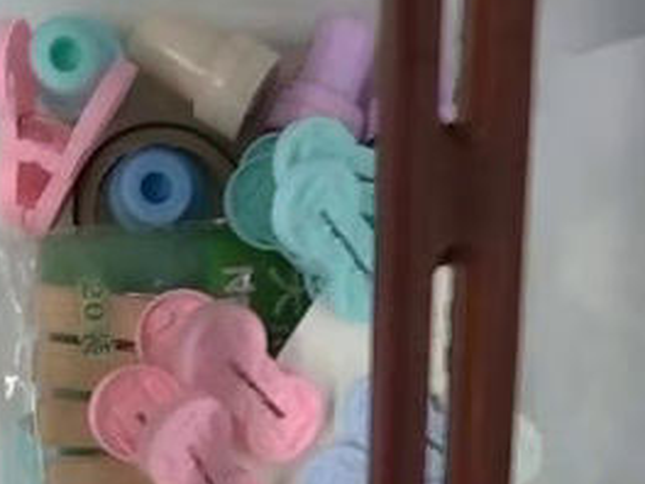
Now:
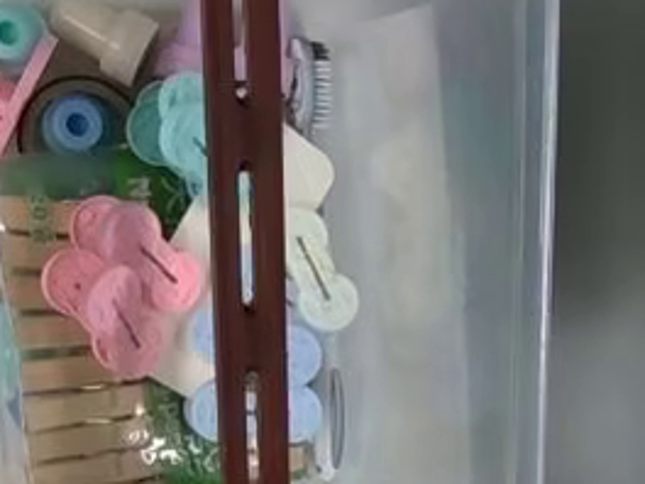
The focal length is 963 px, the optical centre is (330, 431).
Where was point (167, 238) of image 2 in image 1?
[273, 354]
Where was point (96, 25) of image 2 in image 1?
[192, 53]
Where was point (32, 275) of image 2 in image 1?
[78, 399]
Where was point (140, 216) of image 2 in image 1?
[237, 320]
